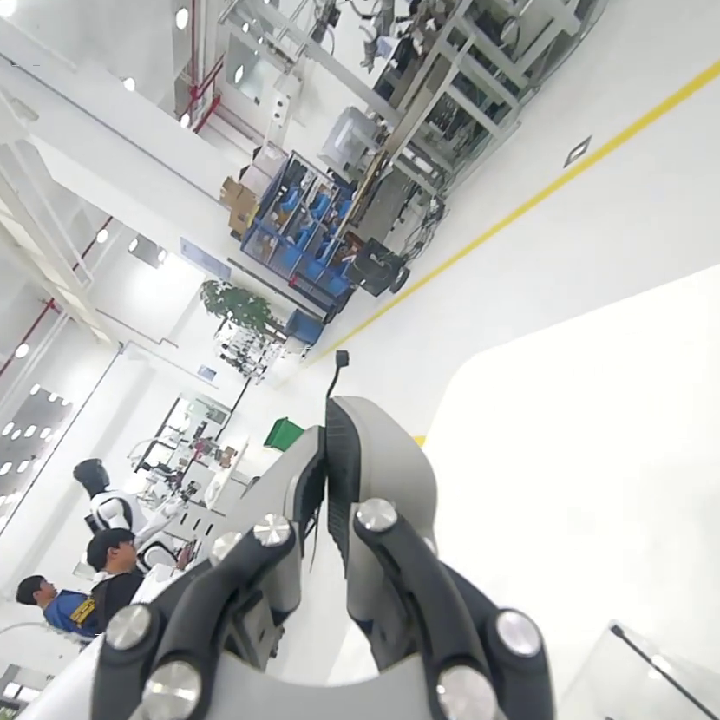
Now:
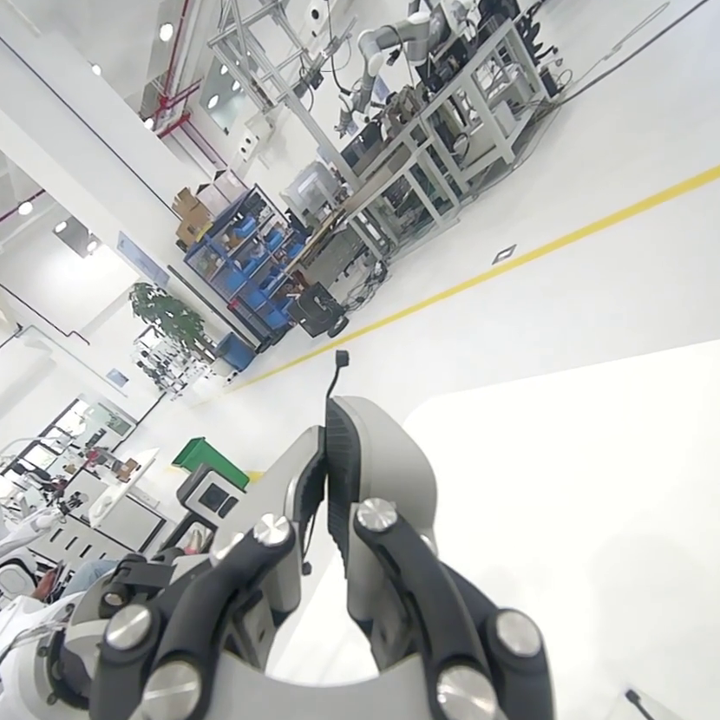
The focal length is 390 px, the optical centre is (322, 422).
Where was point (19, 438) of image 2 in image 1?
[141, 440]
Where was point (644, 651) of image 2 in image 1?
[647, 590]
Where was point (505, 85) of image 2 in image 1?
out of view
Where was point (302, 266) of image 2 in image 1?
[352, 226]
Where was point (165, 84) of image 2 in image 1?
[191, 73]
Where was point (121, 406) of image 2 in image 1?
[214, 398]
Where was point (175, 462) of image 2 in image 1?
[266, 443]
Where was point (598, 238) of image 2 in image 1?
[698, 101]
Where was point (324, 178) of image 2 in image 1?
[360, 122]
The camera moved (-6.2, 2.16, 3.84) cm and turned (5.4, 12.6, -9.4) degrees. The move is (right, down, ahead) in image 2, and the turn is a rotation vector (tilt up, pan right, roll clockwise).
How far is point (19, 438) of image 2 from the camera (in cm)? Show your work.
Match in image 1: (141, 440)
Lens distortion: small
Without the rotation = (141, 440) rotated by (-5.4, -12.6, 9.4) degrees = (18, 440)
Shift in y = 440 − 438 = 2 px, too small to triangulate
Depth ≈ 558.9 cm
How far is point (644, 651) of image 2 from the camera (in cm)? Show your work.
Match in image 1: (647, 590)
Lens distortion: small
Without the rotation = (647, 590) rotated by (-5.4, -12.6, 9.4) degrees = (504, 650)
Shift in x = 504 − 644 = -140 px
Pixels from centre = 504 − 322 = 182 px
Depth = (focal length × move right − pixels from centre × move ahead) / shift = (390 × (-6.2) − 182 × 3.84) / (-140) = (-2418 − 698.88) / (-140) = -3116.88 / (-140) = 22.3 cm
